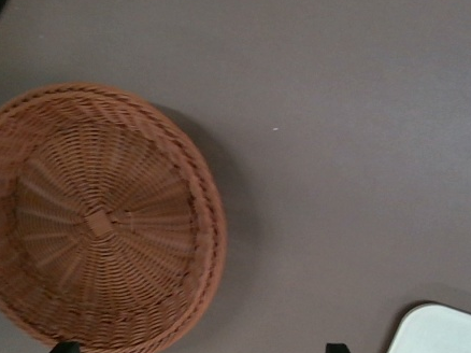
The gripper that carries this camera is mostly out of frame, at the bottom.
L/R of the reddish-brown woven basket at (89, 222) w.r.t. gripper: left
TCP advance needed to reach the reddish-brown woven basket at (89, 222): 30 cm
